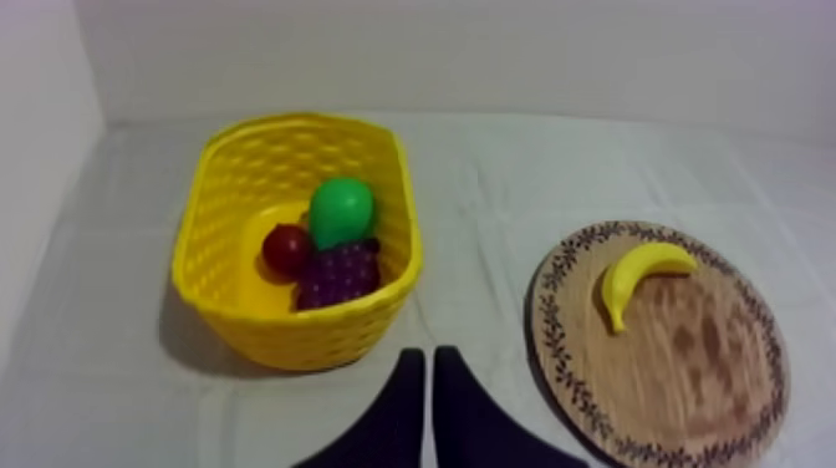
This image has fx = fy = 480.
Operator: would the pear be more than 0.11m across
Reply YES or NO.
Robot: NO
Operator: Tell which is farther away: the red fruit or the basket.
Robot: red fruit
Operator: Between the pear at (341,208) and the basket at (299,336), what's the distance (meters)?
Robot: 0.15
